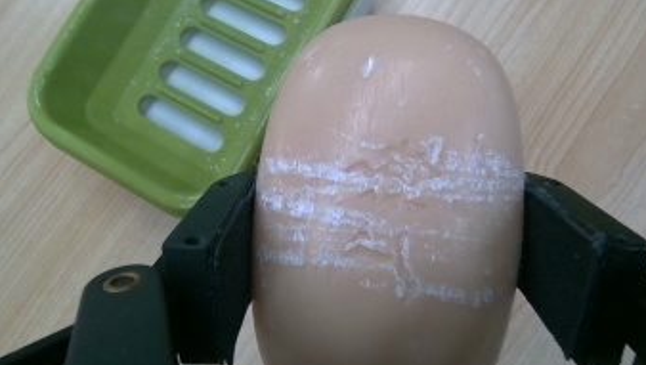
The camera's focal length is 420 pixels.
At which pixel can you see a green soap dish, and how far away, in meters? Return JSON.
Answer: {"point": [115, 88], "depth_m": 0.18}
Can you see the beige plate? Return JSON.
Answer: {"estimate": false}
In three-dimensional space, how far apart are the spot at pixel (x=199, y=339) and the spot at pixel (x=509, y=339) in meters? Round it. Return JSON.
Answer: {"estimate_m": 0.13}
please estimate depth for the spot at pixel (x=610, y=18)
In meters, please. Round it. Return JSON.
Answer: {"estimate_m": 0.17}
